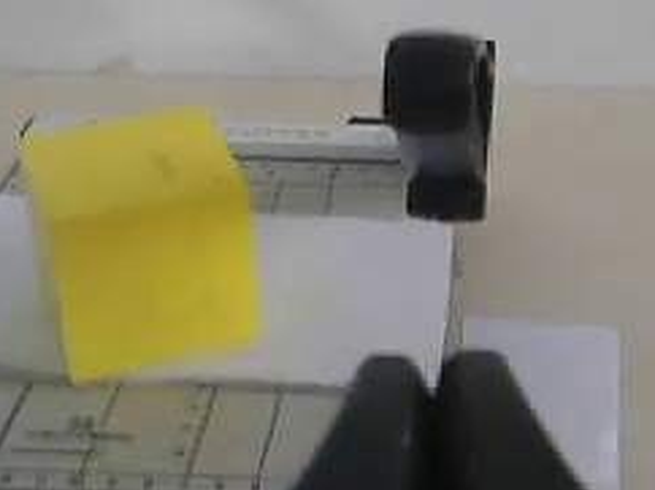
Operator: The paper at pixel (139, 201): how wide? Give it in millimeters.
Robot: I'd say 64 mm.
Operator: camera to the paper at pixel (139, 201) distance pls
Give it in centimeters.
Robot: Somewhere near 40.0 cm.
